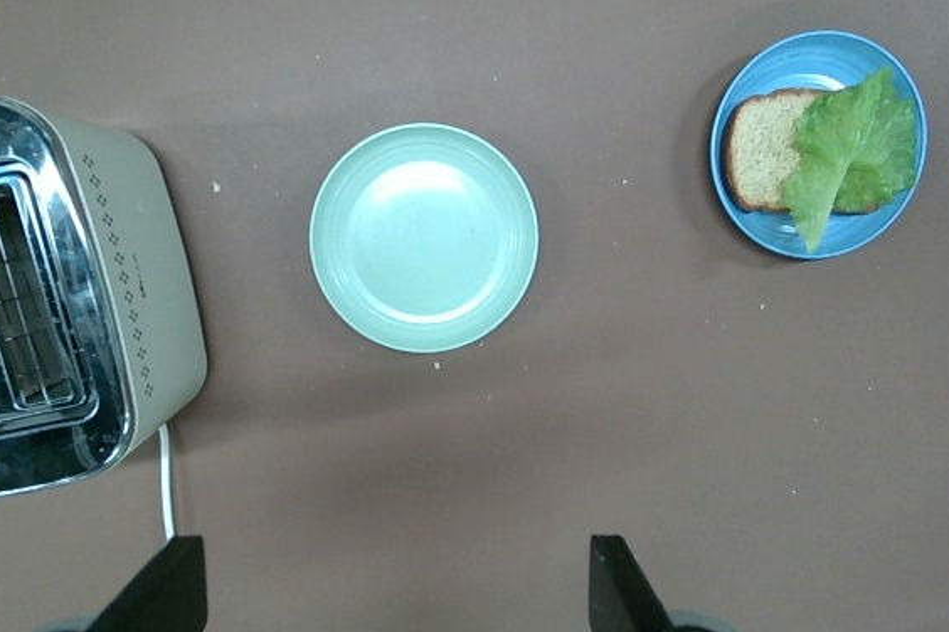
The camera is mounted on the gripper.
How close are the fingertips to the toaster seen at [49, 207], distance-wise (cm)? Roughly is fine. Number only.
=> 35
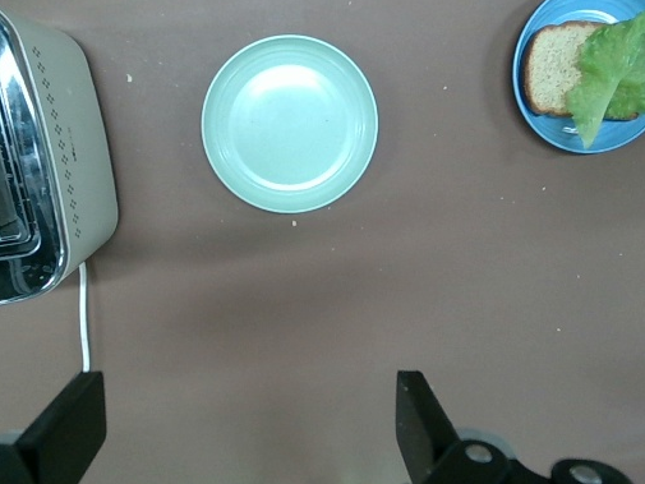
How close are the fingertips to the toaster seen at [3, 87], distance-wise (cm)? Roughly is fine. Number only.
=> 33
